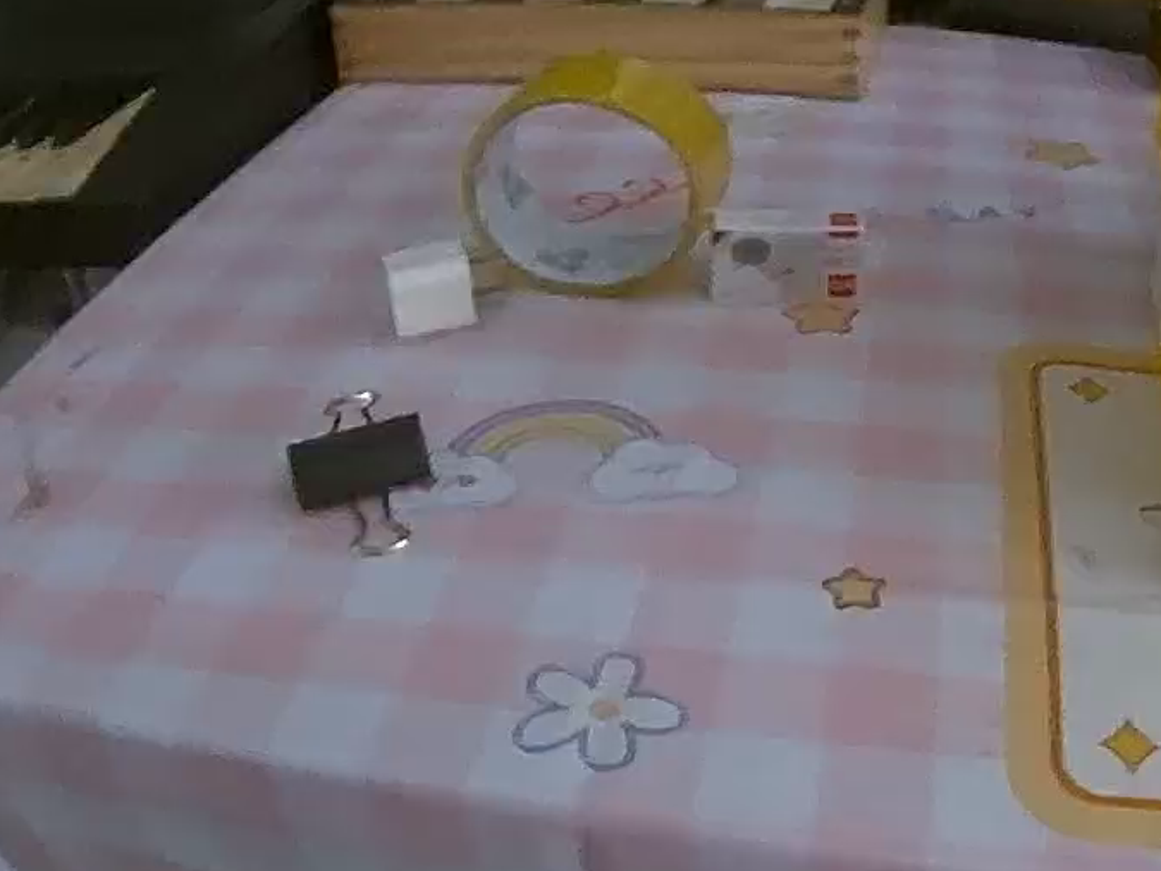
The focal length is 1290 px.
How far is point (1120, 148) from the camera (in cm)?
57.4
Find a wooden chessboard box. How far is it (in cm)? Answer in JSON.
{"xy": [786, 23], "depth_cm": 59.0}
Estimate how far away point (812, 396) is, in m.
0.409
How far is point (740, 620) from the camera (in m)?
0.333
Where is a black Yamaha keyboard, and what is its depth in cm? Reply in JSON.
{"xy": [40, 100], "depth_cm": 63.4}
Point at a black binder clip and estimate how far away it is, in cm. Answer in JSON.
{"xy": [356, 458], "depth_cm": 36.6}
